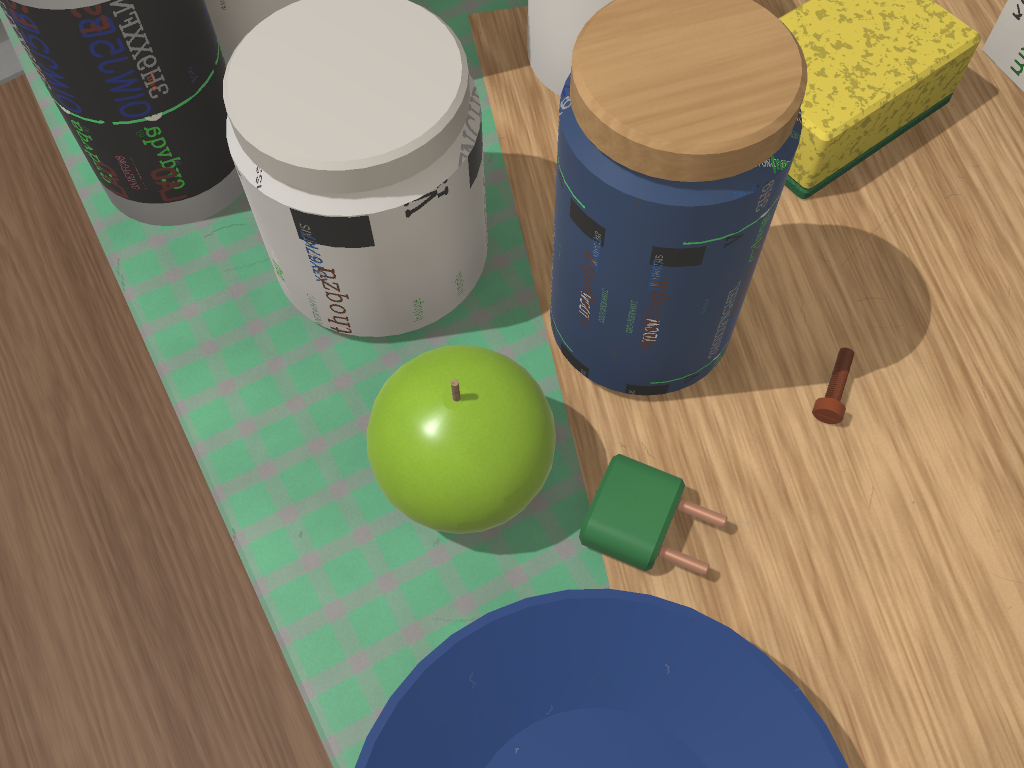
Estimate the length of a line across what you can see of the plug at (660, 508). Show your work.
True size ≈ 3.4 cm
Edge pixels: (637, 567), (673, 476)
Size in pixels = √((673 − 637)² + (567 − 476)²) = 98 px
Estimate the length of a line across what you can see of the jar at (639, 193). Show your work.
True size ≈ 6.7 cm
Edge pixels: (556, 189), (777, 202)
Size in pixels = √((777 − 556)² + (202 − 189)²) = 221 px
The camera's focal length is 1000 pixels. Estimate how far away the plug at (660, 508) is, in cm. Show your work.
Depth = focal length × true size ÷ size in pixels = 1000 × 3.4 ÷ 98 = 34.7 cm
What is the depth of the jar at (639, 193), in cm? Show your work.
Depth = focal length × true size ÷ size in pixels = 1000 × 6.7 ÷ 221 = 30.3 cm
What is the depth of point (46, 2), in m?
0.32
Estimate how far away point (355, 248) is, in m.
0.34
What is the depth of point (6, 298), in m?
1.14
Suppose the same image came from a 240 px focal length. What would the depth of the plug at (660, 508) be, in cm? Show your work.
Depth = focal length × true size ÷ size in pixels = 240 × 3.4 ÷ 98 = 8.3 cm
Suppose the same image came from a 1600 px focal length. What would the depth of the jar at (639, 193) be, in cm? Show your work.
Depth = focal length × true size ÷ size in pixels = 1600 × 6.7 ÷ 221 = 48.5 cm
